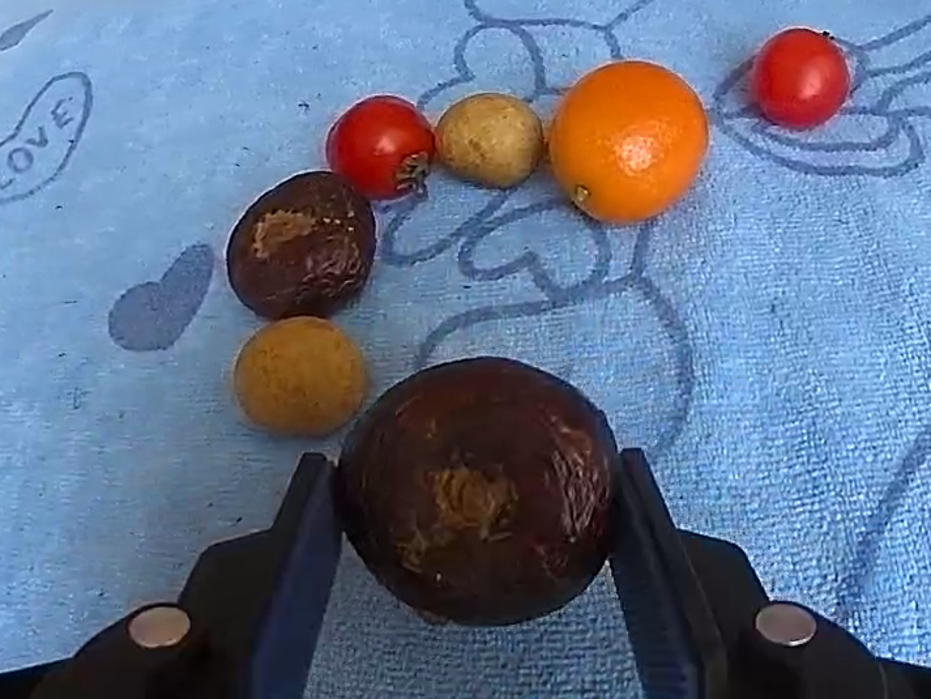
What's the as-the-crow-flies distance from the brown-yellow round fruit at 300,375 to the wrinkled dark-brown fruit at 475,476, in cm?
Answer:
approximately 6.9 centimetres
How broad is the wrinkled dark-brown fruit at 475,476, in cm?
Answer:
approximately 3.9 centimetres
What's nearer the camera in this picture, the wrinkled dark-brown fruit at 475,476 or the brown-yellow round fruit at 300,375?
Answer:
the wrinkled dark-brown fruit
